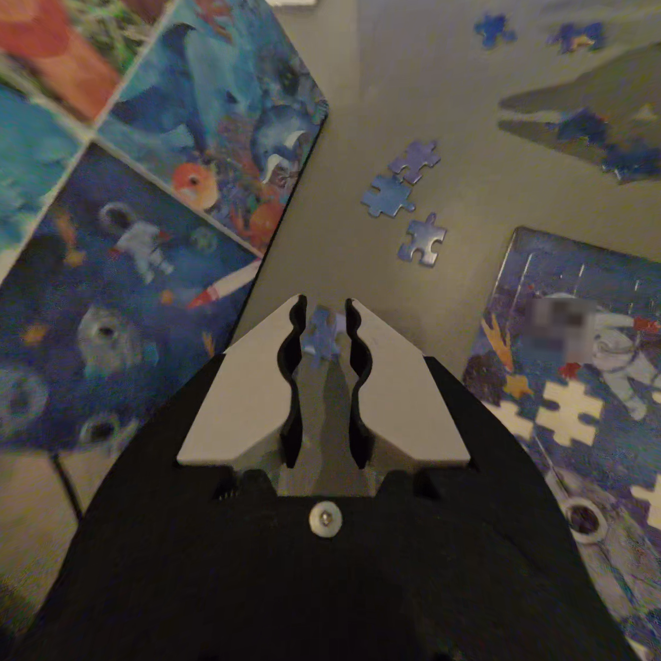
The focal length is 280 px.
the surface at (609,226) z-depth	7.3 inches
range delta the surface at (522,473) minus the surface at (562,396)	-4.1 inches
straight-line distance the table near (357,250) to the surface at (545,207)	5.3 inches
